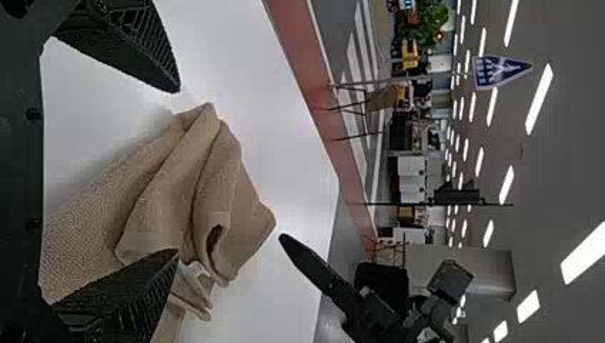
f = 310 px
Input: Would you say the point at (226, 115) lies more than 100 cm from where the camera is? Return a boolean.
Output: False
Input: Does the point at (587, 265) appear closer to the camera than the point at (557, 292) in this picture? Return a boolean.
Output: True
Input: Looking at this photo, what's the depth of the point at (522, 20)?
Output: About 496 cm
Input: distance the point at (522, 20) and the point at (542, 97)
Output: About 162 cm
